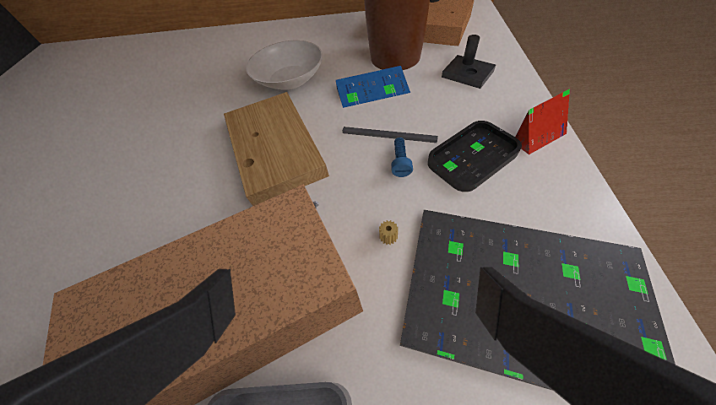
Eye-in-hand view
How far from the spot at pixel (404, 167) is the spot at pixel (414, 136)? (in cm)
8 cm
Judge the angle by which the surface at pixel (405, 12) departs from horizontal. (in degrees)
88°
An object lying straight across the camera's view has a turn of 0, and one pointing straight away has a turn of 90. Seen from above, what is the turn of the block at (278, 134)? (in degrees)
65°
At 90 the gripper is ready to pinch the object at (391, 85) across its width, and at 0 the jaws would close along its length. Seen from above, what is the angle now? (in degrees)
12°
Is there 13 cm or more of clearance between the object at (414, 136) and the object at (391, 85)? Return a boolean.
False
